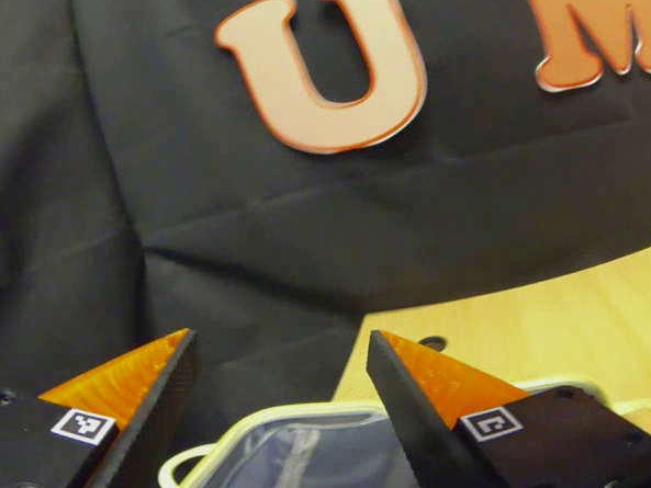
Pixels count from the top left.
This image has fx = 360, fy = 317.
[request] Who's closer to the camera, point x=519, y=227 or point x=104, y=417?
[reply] point x=104, y=417
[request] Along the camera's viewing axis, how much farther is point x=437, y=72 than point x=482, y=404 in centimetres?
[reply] around 28.5 cm
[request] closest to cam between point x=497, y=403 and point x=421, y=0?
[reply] point x=497, y=403
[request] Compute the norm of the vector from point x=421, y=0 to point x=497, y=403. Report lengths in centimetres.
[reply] around 46.5 cm
